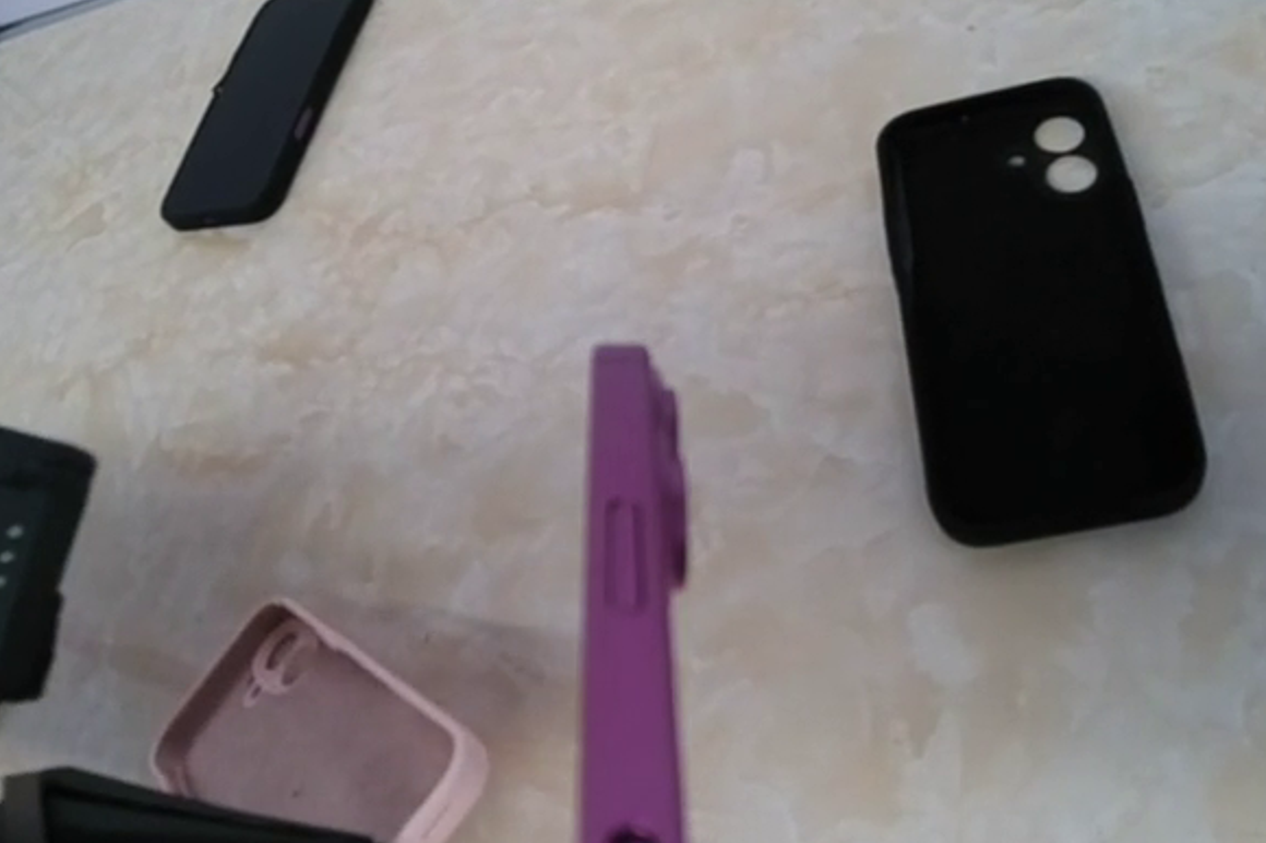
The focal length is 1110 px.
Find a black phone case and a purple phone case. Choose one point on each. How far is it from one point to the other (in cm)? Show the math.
Black phone case: at (1037, 315), depth ≈ 31.3 cm
Purple phone case: at (625, 632), depth ≈ 9.5 cm
Gap in the image plane ≈ 13.0 cm
Depth gap = 31.3 − 9.5 = 21.8 cm
Total distance = √(gap in the image plane² + depth gap²) = √(13.0² + 21.8²) = 25.4 cm
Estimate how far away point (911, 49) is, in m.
0.39
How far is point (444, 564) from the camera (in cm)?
36.7
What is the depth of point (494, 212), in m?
0.43
